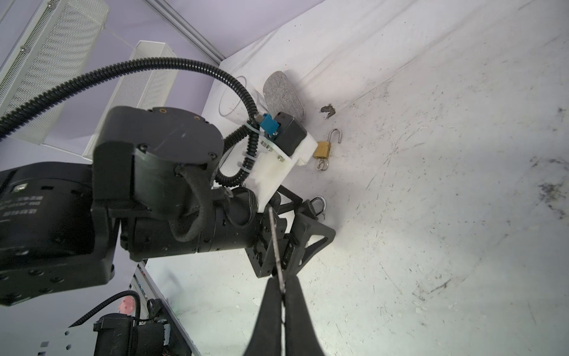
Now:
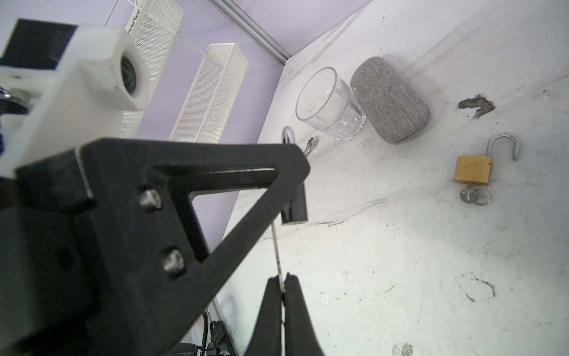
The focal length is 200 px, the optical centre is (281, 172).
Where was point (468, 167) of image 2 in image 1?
[320, 148]
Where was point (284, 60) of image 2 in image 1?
[219, 61]
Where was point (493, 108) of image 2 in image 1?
[334, 112]
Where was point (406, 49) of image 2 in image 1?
[300, 68]
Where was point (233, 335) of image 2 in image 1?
[169, 305]
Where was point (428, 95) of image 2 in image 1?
[308, 102]
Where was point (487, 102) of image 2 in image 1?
[332, 109]
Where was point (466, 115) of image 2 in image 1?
[323, 116]
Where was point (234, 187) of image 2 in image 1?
moved
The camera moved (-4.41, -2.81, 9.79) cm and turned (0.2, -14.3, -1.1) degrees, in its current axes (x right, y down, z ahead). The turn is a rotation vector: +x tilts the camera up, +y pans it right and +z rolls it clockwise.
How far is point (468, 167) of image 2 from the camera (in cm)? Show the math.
In image 1: (320, 148)
Lens distortion: small
Without the rotation = (320, 148) rotated by (-0.2, 14.3, 1.1) degrees = (376, 148)
Disparity in x = 376 − 468 = -92 px
Pixels from centre = 376 − 281 = 95 px
Depth = (focal length × move right − pixels from centre × move ahead) ÷ disparity = (200 × (-4.41) − 95 × 9.79) ÷ (-92) = (-882 − 930.05) ÷ (-92) = -1812.05 ÷ (-92) = 19.7 cm
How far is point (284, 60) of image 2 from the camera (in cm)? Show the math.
In image 1: (219, 61)
Lens distortion: small, but non-square pixels can throw off triangulation
Depth ≈ 71.3 cm
